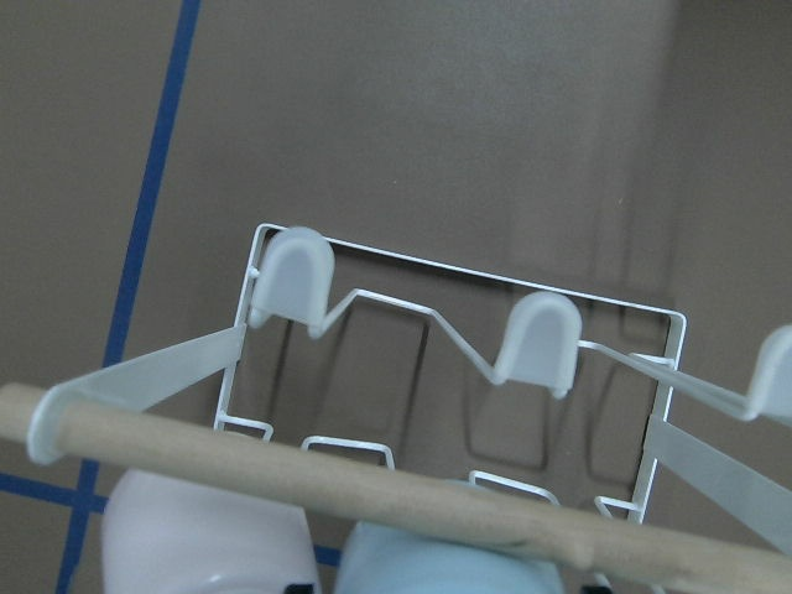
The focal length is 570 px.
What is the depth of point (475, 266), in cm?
30.8
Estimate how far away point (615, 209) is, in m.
0.31
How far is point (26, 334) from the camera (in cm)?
31.2
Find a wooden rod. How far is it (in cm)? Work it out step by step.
Location: (331, 485)
Edge pixels: (419, 532), (431, 477)
Size in pixels = √((431 - 419)² + (532 - 477)²) = 56 px
Actual size ≈ 1.3 cm
Depth = focal length × actual size / size in pixels = 570 × 1.3 / 56 = 13.2 cm
